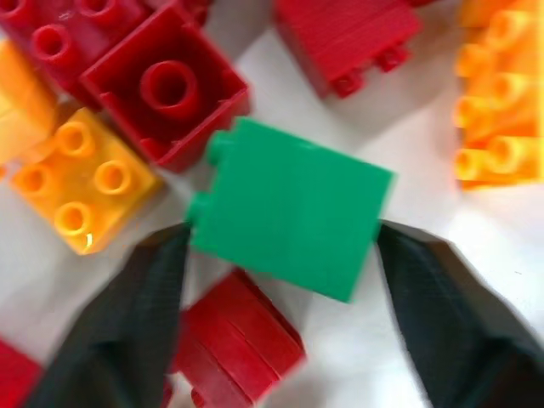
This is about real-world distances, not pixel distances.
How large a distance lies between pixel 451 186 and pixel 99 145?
112 millimetres

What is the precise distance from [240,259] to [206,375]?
3.8 cm

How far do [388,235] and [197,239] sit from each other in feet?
0.164

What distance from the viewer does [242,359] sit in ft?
0.317

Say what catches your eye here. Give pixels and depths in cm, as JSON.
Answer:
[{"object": "green block", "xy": [288, 217], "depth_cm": 8.6}, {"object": "red brick", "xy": [161, 89], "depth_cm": 9.5}]

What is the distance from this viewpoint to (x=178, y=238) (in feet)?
0.272

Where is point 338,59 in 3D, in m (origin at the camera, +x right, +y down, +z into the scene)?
(0.019, -0.039, 0.091)

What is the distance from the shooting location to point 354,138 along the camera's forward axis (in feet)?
0.368

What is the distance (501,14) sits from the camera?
3.53 inches

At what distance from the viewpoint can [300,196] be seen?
0.086 meters

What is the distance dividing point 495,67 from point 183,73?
3.41 inches

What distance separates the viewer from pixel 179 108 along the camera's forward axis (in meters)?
0.092

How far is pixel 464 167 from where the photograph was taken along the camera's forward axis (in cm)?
10.2

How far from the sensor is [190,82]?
92mm

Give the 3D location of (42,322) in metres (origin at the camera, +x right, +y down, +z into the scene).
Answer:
(-0.076, 0.040, 0.112)
